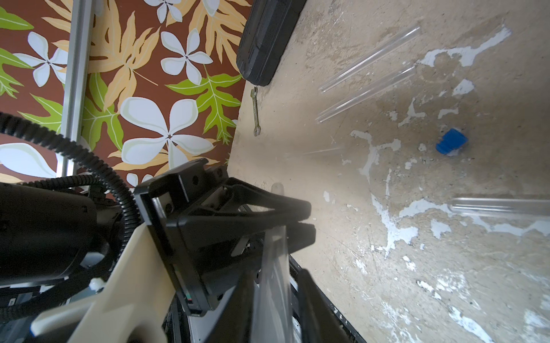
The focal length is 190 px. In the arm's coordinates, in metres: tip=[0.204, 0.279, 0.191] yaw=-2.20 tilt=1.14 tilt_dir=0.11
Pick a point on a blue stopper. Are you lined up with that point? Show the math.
Blue stopper: at (453, 139)
Going straight down, the gripper lands at: (424, 255)
Offset right in the image ~ 0.045 m
Offset up in the image ~ 0.097 m
Image right, in the arm's axes = (cos(yaw), sin(yaw)) = (cos(-2.20), sin(-2.20)) = (-0.589, -0.808)
Image up, in the arm's axes = (-sin(yaw), cos(yaw)) = (0.808, -0.589)
Move = offset right * image right + offset up * image up = 0.045 * (-0.589, -0.808) + 0.097 * (0.808, -0.589) = (0.052, -0.093) m
New position = tip + move = (0.204, 0.279) + (0.052, -0.093) = (0.256, 0.186) m
Length of the move = sqrt(0.052**2 + (-0.093)**2) = 0.107 m
Lined up (within 0.02 m)? 0.107 >= 0.02, so no
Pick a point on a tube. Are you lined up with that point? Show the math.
Tube: at (404, 36)
Going straight down, the gripper lands at: (424, 255)
Offset right in the image ~ 0.023 m, after correcting for the viewing angle (in raw pixels, the point is left of the landing spot)
Offset up in the image ~ 0.235 m
Image right, in the arm's axes = (cos(yaw), sin(yaw)) = (cos(-2.20), sin(-2.20)) = (-0.589, -0.808)
Image up, in the arm's axes = (-sin(yaw), cos(yaw)) = (0.808, -0.589)
Move = offset right * image right + offset up * image up = 0.023 * (-0.589, -0.808) + 0.235 * (0.808, -0.589) = (0.176, -0.157) m
New position = tip + move = (0.204, 0.279) + (0.176, -0.157) = (0.380, 0.122) m
Length of the move = sqrt(0.176**2 + (-0.157)**2) = 0.236 m
Lined up (within 0.02 m)? 0.236 >= 0.02, so no
